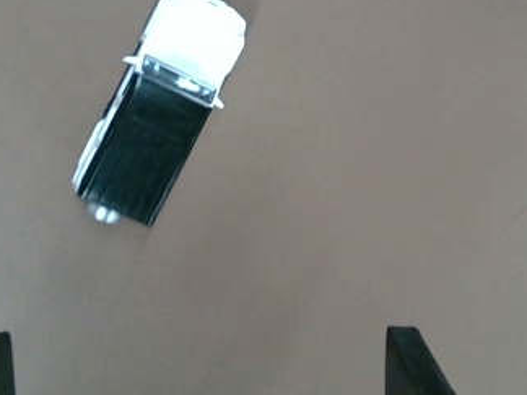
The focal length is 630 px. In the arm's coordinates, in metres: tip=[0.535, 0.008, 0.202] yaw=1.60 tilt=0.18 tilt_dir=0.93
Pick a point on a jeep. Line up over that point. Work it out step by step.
Jeep: pixel (161, 106)
Where the gripper would land: (176, 159)
Error right in the picture ≈ -0.007 m
Error up in the picture ≈ 0.028 m
Picture right, in the arm's axes = (cos(yaw), sin(yaw)) = (cos(1.60), sin(1.60)) = (-0.029, 1.000)
Picture up, in the arm's axes = (-sin(yaw), cos(yaw)) = (-1.000, -0.029)
Move = error right × picture right + error up × picture up = -0.007 × (-0.029, 1.000) + 0.028 × (-1.000, -0.029) = (-0.028, -0.008) m
Target = tip + move = (0.535, 0.008) + (-0.028, -0.008) = (0.507, 0.000) m
Distance to move = √((-0.028)² + (-0.008)²) = 0.029 m
Lined up before the move (within 0.02 m)? 0.029 ≥ 0.02, so no
